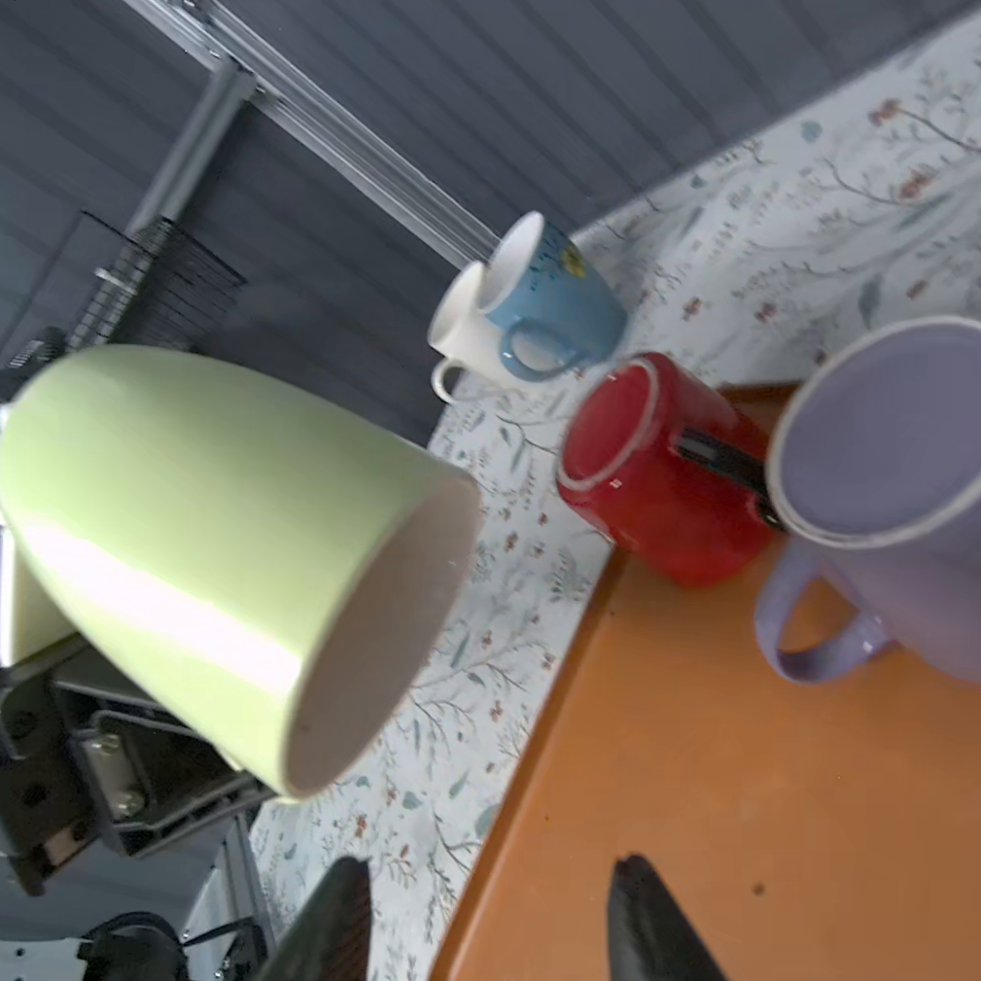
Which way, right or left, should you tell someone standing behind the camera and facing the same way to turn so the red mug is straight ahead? Right.
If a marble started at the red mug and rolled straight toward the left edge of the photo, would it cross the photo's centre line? Yes.
